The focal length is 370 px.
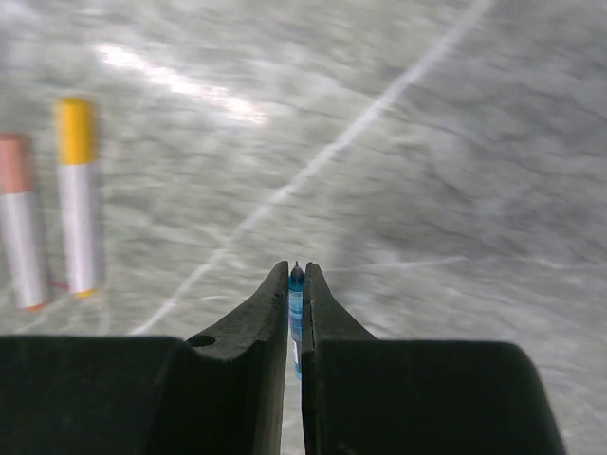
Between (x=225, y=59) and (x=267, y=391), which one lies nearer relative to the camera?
(x=267, y=391)

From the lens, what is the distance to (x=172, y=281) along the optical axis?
8.82 inches

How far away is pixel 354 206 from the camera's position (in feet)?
0.591

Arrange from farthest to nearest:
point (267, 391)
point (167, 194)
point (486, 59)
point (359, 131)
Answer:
point (167, 194) > point (359, 131) > point (486, 59) > point (267, 391)

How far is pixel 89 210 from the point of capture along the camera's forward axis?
203 mm

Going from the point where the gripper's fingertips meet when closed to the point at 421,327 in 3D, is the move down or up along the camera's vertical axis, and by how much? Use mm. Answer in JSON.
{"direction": "down", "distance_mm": 39}

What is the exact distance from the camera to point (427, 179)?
0.550 feet

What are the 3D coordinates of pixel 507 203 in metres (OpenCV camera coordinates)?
(0.089, -0.010, 0.167)

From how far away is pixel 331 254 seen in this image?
196 millimetres

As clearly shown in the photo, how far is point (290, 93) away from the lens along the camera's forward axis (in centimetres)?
15.9

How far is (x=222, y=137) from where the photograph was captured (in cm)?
17.4

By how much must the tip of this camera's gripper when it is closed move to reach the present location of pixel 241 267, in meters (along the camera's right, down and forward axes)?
(-0.034, 0.005, 0.061)

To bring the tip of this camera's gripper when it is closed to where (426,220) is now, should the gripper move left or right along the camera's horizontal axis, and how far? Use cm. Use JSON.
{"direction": "right", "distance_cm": 6.0}

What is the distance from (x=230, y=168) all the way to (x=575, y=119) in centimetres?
14.8

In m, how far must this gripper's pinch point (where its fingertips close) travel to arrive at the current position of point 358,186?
0.053

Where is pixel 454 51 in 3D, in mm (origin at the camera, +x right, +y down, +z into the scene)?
(55, -67, 141)

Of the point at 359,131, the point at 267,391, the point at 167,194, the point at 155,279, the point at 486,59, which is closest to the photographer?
the point at 267,391

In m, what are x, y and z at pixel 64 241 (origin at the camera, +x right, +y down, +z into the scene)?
(-0.148, 0.009, 0.222)

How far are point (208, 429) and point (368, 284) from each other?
16.6 centimetres

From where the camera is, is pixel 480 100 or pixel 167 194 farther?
pixel 167 194

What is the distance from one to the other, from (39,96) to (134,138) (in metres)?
0.049

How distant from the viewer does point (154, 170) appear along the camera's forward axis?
0.188m

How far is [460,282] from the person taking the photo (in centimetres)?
19.2

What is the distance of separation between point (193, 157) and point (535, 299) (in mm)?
186

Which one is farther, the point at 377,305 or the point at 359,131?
the point at 377,305

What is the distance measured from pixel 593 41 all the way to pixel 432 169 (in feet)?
0.232

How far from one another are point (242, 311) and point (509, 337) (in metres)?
0.173
